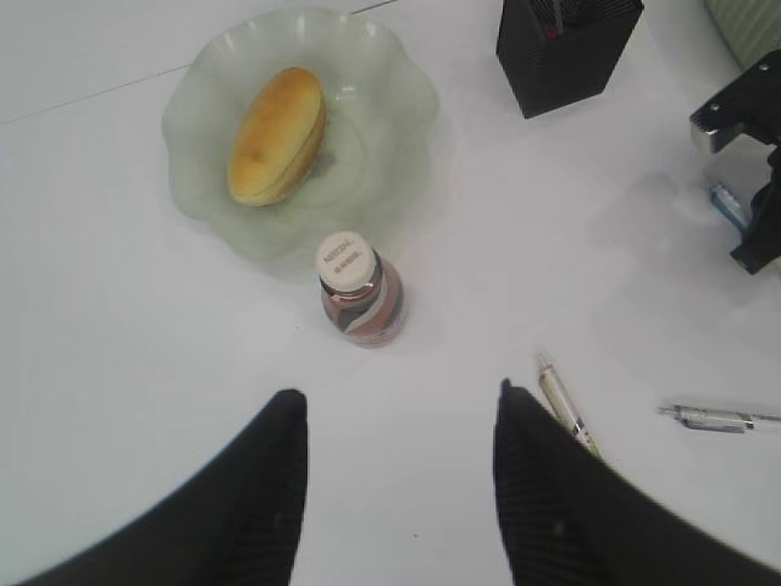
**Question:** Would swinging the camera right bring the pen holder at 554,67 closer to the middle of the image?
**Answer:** yes

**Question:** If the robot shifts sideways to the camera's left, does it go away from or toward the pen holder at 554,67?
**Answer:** away from

